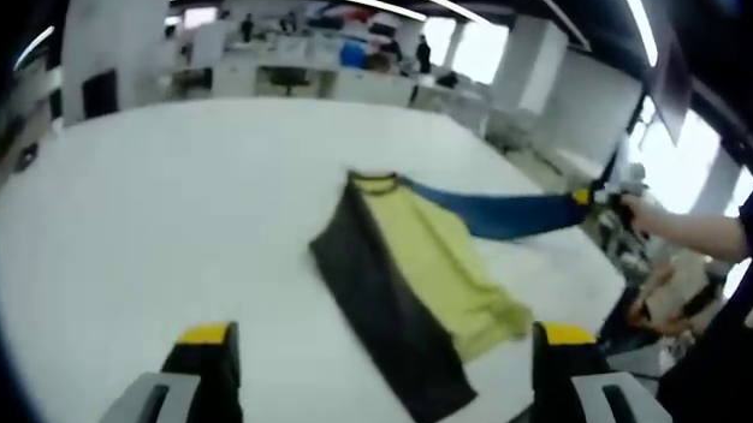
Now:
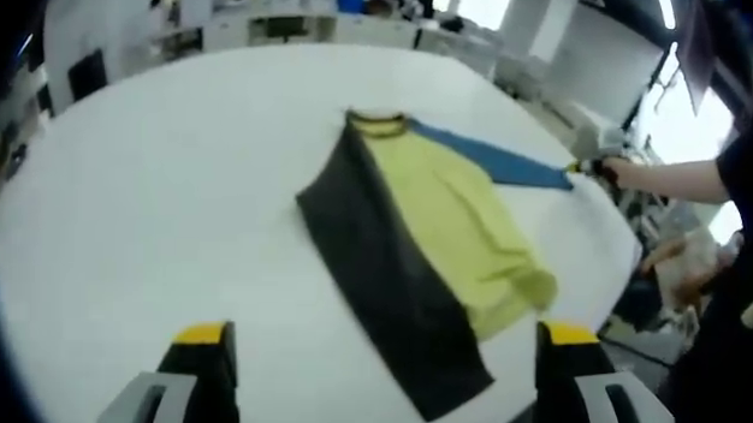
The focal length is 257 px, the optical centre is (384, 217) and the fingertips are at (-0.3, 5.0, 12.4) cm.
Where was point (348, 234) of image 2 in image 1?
[352, 275]
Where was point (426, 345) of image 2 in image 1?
[418, 364]
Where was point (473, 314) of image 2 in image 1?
[457, 340]
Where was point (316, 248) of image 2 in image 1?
[325, 286]
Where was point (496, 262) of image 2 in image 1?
[475, 297]
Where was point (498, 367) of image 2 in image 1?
[480, 384]
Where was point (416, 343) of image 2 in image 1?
[410, 362]
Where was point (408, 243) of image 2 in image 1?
[400, 282]
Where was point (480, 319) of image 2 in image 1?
[463, 344]
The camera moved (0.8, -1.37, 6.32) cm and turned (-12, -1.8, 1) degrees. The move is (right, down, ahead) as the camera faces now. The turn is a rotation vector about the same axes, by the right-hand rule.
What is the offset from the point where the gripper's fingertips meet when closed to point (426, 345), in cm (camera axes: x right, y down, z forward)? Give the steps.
In image 1: (418, 364)
Lens distortion: too large to triangulate
Depth by eye ~ 22.6 cm
Right of the camera ~ 4.1 cm
Down from the camera ~ 12.5 cm
Offset = (right, down, depth) - fingertips = (4.1, 12.5, 22.6) - (-0.3, 5.0, 12.4) = (4.4, 7.5, 10.2) cm
Is that point where the fingertips would close? no
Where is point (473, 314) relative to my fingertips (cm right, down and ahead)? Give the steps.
In image 1: (457, 340)
Lens distortion: too large to triangulate
Depth by eye ~ 24.1 cm
Right of the camera ~ 9.2 cm
Down from the camera ~ 10.0 cm
Offset = (right, down, depth) - fingertips = (9.2, 10.0, 24.1) - (-0.3, 5.0, 12.4) = (9.5, 5.0, 11.7) cm
Is that point where the fingertips would close? no
